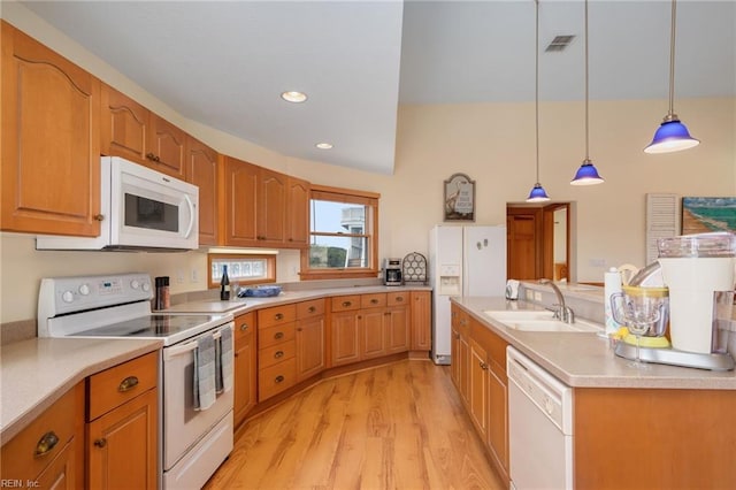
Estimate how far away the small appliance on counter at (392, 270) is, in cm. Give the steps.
Endpoints: (392, 258), (392, 285)
Actual size ≈ 34.9 cm
Size in the image = 285 - 258 = 27 px
Focal length ≈ 340 px
Distance = focal length × actual size / size in the image = 340 × 34.9 / 27 = 439.5 cm
